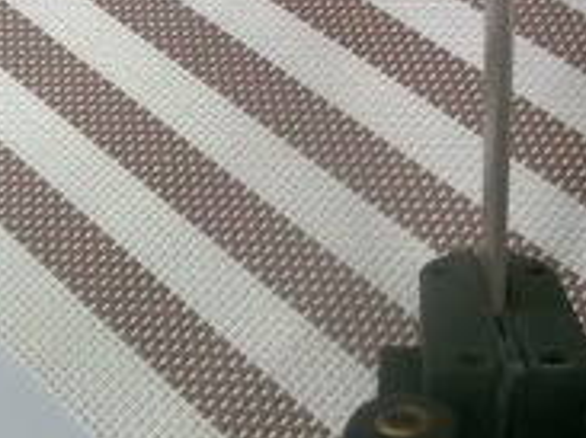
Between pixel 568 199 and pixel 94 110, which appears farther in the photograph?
pixel 94 110

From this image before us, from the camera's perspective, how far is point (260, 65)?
0.142 meters

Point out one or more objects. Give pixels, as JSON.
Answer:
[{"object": "knife", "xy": [497, 75]}]

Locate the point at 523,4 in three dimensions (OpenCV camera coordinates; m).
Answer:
(0.046, -0.043, 0.135)

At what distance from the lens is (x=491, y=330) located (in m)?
0.070

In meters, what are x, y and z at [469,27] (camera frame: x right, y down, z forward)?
(0.035, -0.038, 0.135)

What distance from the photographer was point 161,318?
0.124 meters

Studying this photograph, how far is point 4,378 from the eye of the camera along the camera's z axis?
4.97 inches

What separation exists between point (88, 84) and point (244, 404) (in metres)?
0.075

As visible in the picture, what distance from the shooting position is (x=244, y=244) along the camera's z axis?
0.126 m

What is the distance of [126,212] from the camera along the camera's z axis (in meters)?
0.135

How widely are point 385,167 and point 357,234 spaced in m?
0.014

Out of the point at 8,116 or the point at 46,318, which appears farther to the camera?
the point at 8,116

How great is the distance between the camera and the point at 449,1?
0.139 m

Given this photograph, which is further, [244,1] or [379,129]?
[244,1]

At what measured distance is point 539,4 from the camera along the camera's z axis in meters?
0.134

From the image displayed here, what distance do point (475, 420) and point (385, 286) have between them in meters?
0.055

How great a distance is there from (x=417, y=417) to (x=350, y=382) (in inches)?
2.10
